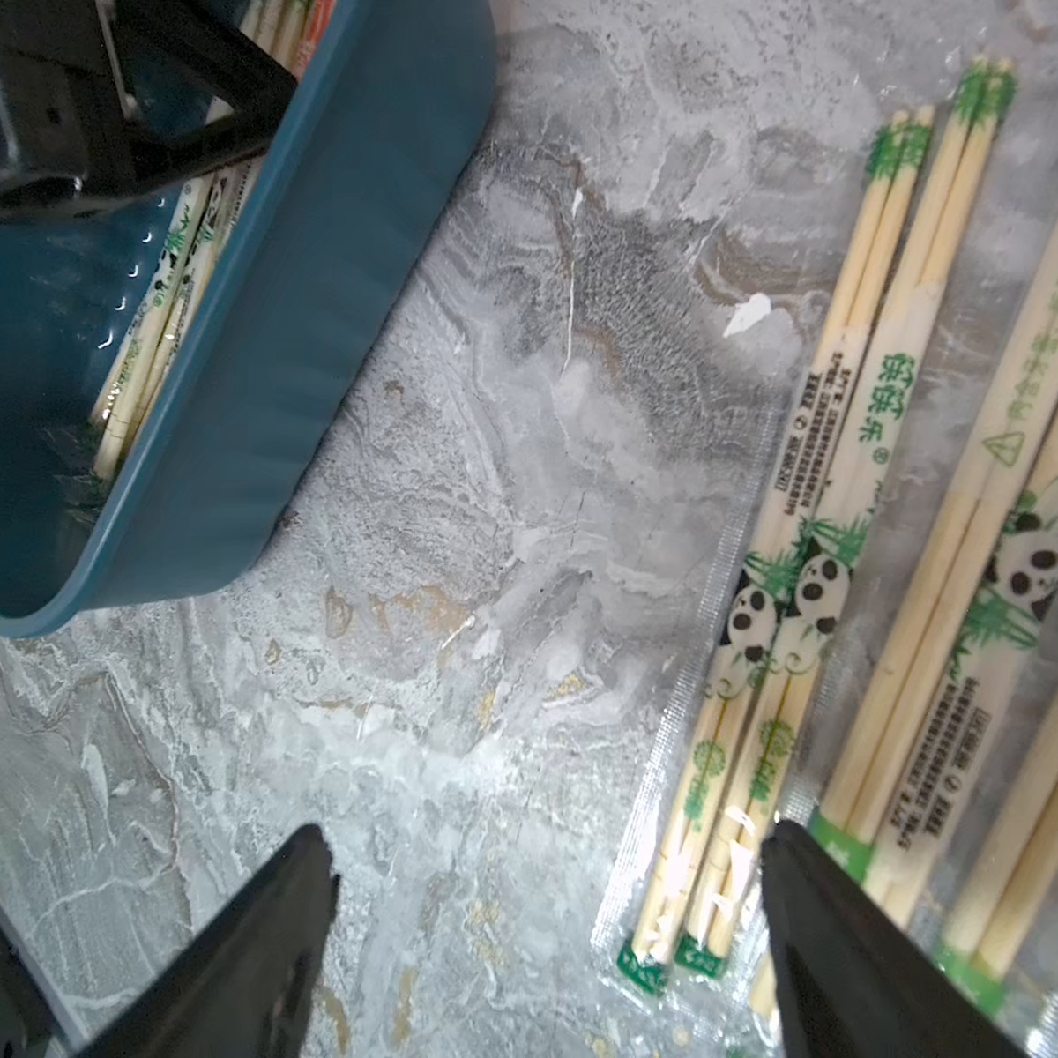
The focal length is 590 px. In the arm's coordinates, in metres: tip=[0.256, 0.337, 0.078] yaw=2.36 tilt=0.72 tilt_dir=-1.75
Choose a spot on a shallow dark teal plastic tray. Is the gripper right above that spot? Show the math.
Shallow dark teal plastic tray: pixel (13, 321)
Where the gripper would land: (665, 762)
Error right in the picture ~ -0.258 m
Error up in the picture ~ 0.140 m
Picture right, in the arm's axes = (cos(yaw), sin(yaw)) = (cos(2.36), sin(2.36)) = (-0.710, 0.704)
Picture up, in the arm's axes = (-sin(yaw), cos(yaw)) = (-0.704, -0.710)
Move = error right * picture right + error up * picture up = -0.258 * (-0.710, 0.704) + 0.140 * (-0.704, -0.710) = (0.085, -0.281) m
Goal = tip + move = (0.256, 0.337) + (0.085, -0.281) = (0.341, 0.056) m
Distance to move = sqrt(0.085**2 + (-0.281)**2) = 0.294 m
Lined up (within 0.02 m)? 0.294 >= 0.02, so no
